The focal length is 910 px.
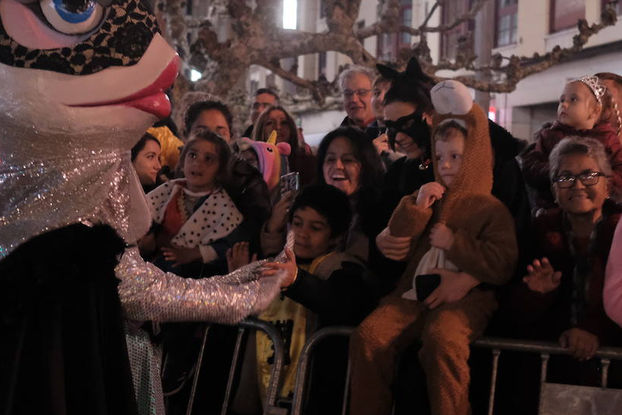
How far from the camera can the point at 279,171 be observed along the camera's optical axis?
5.76m

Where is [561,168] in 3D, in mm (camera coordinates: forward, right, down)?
(3736, 1037, -160)

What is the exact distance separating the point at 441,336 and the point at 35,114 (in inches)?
66.3

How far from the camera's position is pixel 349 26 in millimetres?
14763

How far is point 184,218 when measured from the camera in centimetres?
510

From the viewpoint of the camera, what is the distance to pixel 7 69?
9.36 feet

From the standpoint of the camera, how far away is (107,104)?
2870mm

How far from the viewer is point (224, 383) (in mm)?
4514

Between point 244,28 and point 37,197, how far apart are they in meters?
11.9

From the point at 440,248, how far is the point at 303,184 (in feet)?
8.57

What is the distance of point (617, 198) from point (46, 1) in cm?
290

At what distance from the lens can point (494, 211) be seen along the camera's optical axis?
371 centimetres

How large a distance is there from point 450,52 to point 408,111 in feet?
60.8

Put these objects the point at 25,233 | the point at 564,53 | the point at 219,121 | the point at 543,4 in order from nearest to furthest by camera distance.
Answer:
the point at 25,233 < the point at 219,121 < the point at 564,53 < the point at 543,4

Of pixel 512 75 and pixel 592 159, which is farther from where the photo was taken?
pixel 512 75

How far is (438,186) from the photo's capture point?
3.69 meters

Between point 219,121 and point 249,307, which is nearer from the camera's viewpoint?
point 249,307

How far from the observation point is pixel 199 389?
454 cm

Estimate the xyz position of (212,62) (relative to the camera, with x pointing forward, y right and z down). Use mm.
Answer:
(14572, -1566, -2304)

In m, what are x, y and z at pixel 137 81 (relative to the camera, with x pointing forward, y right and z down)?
(2.90, -0.55, -0.40)

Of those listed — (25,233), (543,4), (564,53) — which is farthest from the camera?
(543,4)

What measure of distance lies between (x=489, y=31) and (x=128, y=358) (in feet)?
53.6

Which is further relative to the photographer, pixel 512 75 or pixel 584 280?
pixel 512 75
